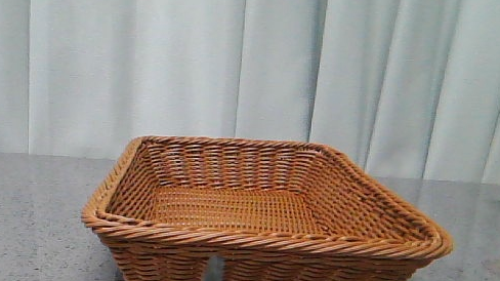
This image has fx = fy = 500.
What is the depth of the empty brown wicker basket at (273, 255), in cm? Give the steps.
Physical size: about 23.9 cm
Opposite edges: (82, 219), (443, 229)
Size in pixels = sqrt((443 - 82)^2 + (229 - 219)^2) = 361 px
Depth = focal length * physical size / size in pixels = 500 * 23.9 / 361 = 33.1 cm
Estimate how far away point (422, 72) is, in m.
0.760
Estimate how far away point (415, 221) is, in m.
0.362
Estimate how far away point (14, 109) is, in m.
0.762
